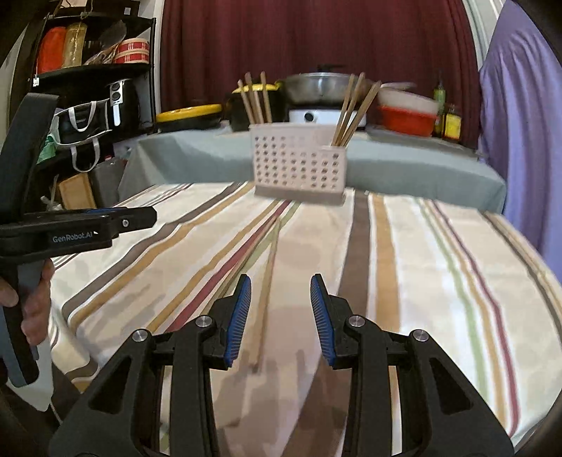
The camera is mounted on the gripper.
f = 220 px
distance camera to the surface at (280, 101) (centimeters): 67.4
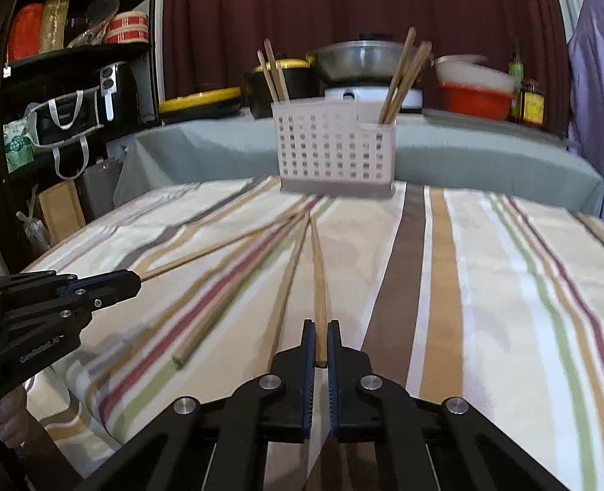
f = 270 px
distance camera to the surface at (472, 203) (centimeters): 34.9
